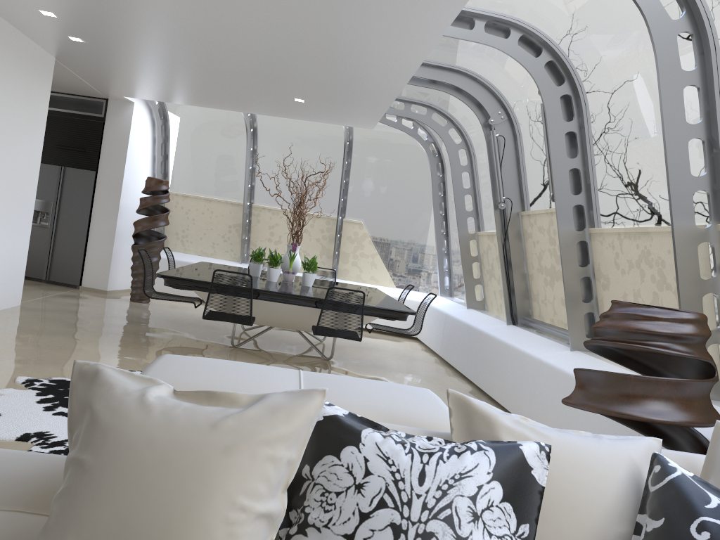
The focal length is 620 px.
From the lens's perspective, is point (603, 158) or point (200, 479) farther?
point (603, 158)

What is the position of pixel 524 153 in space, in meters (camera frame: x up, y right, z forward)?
(1.19, 1.68, 6.37)

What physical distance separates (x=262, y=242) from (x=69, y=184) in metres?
3.06

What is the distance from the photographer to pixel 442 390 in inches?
247

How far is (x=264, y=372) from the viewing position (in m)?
1.94

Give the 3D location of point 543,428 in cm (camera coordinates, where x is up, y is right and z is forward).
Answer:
(-39, 45, 154)

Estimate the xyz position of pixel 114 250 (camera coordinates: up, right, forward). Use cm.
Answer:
(29, -370, 939)

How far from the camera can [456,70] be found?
635 centimetres

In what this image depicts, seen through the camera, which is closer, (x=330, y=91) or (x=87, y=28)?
(x=87, y=28)

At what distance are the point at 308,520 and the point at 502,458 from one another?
1.41 ft

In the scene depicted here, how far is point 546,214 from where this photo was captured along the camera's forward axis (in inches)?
230

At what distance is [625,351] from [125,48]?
554 centimetres

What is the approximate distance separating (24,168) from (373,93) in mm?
3915

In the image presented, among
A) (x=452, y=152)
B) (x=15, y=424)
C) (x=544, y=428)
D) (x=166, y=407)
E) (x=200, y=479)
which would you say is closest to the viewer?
(x=200, y=479)

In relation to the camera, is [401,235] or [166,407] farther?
[401,235]

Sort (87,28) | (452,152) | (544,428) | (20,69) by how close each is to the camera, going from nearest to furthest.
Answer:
(544,428) < (87,28) < (20,69) < (452,152)

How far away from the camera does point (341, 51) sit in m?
5.28

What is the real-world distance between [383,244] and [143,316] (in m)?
3.97

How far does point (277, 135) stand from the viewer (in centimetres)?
990

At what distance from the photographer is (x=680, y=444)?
3.01 meters

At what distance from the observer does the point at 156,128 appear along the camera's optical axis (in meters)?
9.92

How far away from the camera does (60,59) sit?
7240 mm

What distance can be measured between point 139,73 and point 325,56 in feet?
9.68
